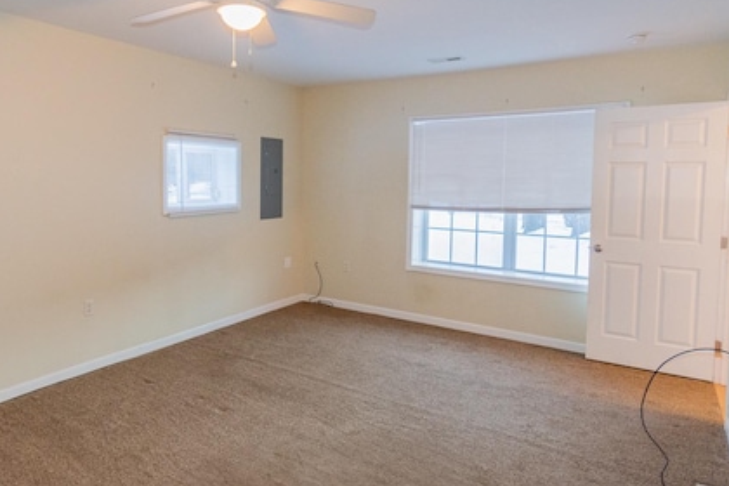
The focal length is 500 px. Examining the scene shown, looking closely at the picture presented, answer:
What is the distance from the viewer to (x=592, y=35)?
3570 mm

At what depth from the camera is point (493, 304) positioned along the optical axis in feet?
15.9

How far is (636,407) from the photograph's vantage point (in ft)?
11.6

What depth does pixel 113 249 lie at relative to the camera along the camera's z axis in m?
3.66

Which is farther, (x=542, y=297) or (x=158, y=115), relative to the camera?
(x=542, y=297)

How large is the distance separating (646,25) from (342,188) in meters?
3.04

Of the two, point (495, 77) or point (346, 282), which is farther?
point (346, 282)

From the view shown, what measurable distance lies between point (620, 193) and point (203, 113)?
3499 millimetres

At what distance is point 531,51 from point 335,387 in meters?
2.95

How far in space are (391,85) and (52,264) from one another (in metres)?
3.52

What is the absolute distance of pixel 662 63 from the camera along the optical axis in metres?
4.02

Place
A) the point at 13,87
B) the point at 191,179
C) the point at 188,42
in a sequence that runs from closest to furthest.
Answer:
the point at 13,87
the point at 188,42
the point at 191,179

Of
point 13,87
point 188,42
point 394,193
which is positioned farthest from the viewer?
point 394,193

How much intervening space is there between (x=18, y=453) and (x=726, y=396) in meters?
4.15

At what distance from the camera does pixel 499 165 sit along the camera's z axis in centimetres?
468

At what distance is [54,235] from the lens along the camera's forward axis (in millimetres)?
3242

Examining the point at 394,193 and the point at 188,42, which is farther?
the point at 394,193

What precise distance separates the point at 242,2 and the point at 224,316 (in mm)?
3379

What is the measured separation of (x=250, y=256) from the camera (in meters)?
5.04

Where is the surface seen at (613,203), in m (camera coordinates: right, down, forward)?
(1.90, -0.32, 4.14)

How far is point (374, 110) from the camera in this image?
17.0 feet

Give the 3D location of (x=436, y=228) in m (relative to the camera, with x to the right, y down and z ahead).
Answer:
(0.70, -0.17, 5.18)

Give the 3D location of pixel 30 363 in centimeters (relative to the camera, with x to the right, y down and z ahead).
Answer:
(-228, 82, 320)
